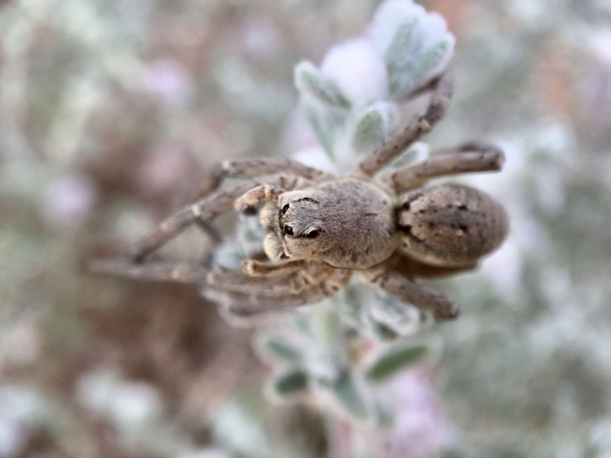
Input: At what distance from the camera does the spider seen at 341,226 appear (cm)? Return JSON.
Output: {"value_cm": 7.9}
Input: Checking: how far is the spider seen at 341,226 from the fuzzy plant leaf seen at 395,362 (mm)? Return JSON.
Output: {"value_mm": 24}
